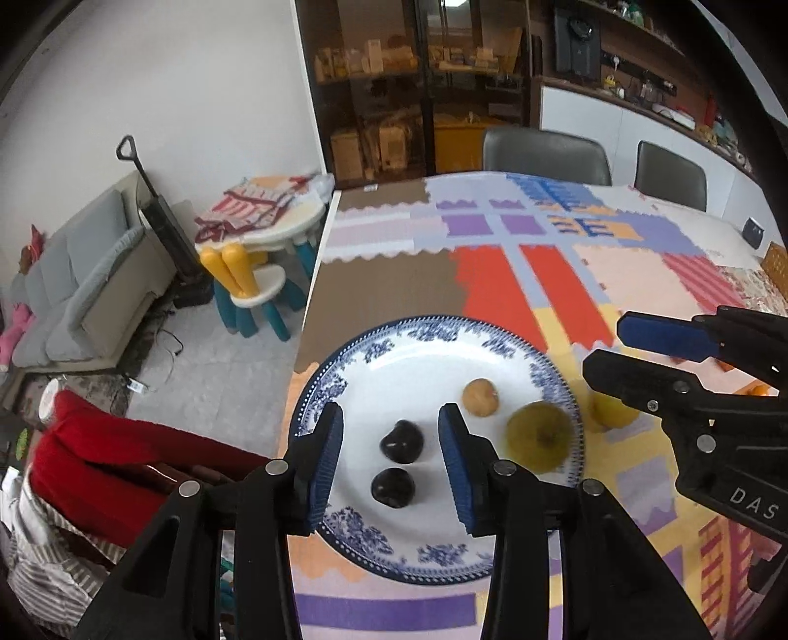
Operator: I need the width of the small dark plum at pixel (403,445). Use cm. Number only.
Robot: 2.5
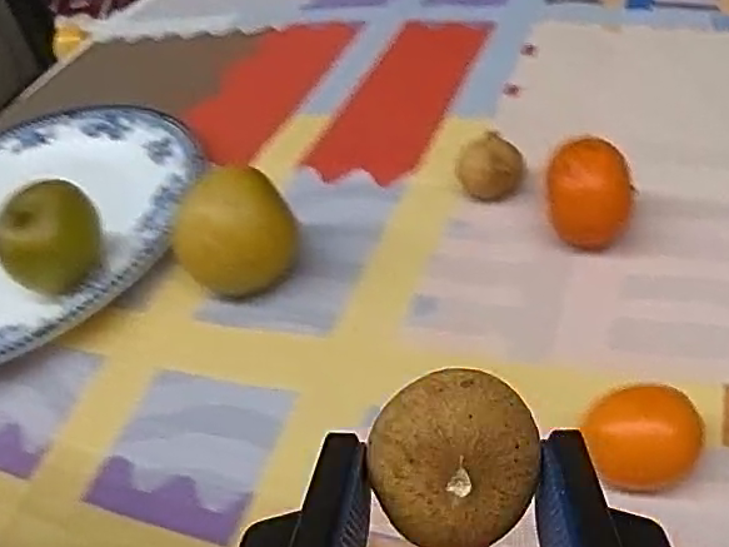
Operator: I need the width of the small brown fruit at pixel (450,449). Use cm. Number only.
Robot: 2.5
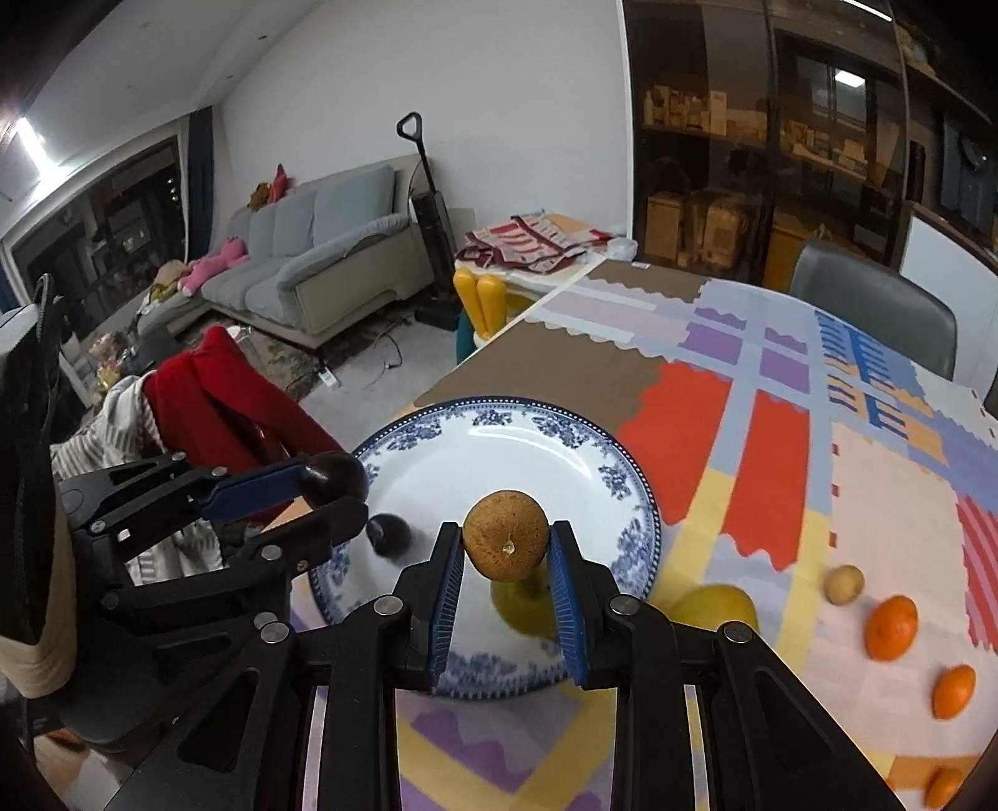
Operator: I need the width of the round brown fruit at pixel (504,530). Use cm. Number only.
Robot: 2.5
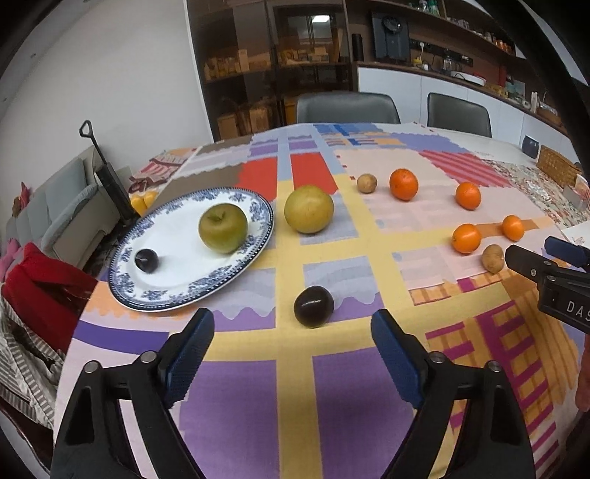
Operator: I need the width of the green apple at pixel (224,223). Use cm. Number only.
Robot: 4.5
